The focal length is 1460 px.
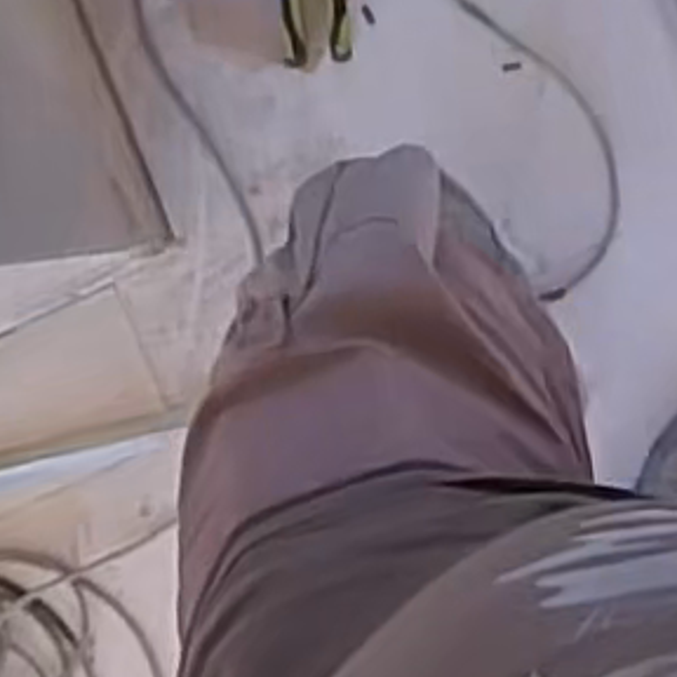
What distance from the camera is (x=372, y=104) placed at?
136.2 cm

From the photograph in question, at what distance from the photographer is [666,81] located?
131.6cm

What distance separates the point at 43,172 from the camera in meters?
1.145

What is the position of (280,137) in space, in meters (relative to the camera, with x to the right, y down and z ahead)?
(-0.054, -0.190, 1.376)

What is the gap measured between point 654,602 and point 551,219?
1036mm

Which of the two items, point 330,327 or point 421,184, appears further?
point 421,184

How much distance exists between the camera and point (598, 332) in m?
1.379

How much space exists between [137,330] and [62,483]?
6.60 inches

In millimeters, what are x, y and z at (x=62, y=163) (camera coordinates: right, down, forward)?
(-225, -144, 1201)

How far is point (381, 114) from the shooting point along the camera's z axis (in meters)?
1.362

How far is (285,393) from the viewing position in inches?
26.03

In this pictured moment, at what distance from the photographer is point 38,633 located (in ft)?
4.727

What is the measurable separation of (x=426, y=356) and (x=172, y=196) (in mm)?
770

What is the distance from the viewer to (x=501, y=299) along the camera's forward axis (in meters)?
0.796

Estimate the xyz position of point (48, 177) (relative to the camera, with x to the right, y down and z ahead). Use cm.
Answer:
(-22.6, -12.7, 115.1)

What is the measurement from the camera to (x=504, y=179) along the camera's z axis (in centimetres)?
135.8

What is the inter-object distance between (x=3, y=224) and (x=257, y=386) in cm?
39.0

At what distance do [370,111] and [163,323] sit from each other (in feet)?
0.919

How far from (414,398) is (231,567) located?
12.6cm
